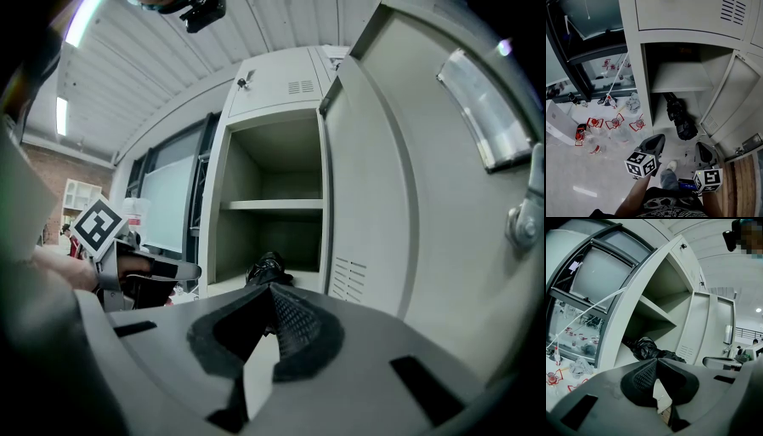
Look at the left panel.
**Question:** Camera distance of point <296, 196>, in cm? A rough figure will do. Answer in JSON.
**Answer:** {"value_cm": 60}

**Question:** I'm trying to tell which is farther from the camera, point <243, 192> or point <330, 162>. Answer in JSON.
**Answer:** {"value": "point <243, 192>"}

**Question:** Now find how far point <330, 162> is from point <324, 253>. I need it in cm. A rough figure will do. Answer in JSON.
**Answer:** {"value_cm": 17}

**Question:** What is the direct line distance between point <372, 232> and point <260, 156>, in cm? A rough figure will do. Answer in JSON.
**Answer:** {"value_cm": 46}

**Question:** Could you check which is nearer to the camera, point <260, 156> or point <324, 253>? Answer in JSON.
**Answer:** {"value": "point <324, 253>"}

